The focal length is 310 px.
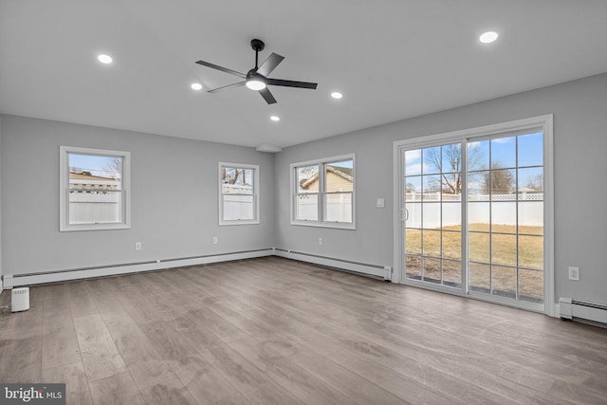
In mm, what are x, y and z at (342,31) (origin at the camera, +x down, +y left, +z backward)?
(-1607, -370, -2881)

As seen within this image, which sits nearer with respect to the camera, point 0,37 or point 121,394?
point 121,394

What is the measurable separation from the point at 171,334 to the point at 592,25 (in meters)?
4.57

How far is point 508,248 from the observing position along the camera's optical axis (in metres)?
3.88

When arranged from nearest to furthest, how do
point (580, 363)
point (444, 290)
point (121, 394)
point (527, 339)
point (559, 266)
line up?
point (121, 394) → point (580, 363) → point (527, 339) → point (559, 266) → point (444, 290)

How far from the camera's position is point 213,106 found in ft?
15.9

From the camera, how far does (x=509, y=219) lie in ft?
12.7

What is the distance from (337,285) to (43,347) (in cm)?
348

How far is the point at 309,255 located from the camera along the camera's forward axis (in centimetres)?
654

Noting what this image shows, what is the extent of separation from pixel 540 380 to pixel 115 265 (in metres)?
5.94

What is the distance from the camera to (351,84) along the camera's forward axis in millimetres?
3963

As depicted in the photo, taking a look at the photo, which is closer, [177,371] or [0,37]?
[177,371]

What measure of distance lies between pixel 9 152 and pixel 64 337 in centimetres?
339

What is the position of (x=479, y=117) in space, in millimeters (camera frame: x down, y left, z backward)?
(-1131, -2331, -4055)

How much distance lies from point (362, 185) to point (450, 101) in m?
1.99

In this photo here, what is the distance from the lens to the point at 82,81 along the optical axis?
3814 mm

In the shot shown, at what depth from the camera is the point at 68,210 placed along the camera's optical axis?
505 cm

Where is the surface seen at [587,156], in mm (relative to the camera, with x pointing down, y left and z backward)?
(-495, -3027, -3262)

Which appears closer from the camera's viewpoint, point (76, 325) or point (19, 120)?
point (76, 325)

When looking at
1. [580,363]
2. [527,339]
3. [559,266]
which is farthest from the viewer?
[559,266]

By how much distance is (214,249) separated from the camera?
6570 mm

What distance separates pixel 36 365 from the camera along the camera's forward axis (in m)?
2.36

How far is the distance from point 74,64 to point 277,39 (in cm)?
237
